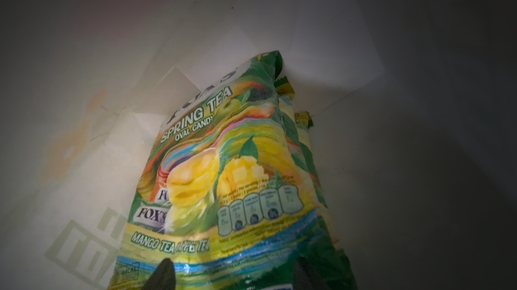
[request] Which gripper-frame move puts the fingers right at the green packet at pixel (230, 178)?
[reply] The move is 0.0 centimetres left, 1.1 centimetres up and 4.6 centimetres forward.
